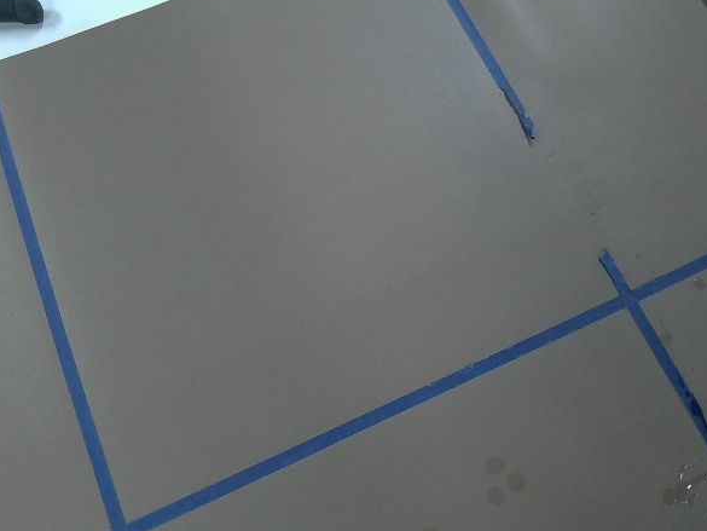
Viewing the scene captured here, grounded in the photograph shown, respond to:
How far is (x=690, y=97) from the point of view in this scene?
0.473 meters

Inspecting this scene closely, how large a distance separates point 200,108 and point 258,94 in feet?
0.163

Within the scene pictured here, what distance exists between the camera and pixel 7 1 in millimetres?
586

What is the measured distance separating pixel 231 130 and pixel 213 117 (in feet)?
0.064

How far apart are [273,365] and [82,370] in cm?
14.0

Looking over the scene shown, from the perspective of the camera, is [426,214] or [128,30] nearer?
[426,214]

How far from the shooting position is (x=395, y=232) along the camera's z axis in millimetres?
443

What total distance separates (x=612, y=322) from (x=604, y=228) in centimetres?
7.6

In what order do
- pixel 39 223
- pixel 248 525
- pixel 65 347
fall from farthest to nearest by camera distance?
pixel 39 223, pixel 65 347, pixel 248 525

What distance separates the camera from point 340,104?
0.475 metres

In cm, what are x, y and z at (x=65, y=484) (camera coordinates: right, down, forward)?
(-20.1, 15.3, 39.3)

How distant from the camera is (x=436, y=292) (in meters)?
0.429

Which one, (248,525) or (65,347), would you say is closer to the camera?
(248,525)

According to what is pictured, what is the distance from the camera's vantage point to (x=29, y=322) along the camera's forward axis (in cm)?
42.7

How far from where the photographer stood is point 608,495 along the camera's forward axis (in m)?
0.386

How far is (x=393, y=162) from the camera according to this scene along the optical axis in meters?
0.460

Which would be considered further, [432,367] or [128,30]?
[128,30]

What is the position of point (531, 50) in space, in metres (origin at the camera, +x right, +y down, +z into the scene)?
(0.154, -0.187, 0.488)

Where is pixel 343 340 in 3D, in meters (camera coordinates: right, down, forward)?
(-0.007, 0.056, 0.420)

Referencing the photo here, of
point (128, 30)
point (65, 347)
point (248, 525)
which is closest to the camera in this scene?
point (248, 525)

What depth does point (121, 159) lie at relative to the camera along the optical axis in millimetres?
463

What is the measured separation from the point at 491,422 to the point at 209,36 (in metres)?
0.396

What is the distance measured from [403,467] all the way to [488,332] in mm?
117
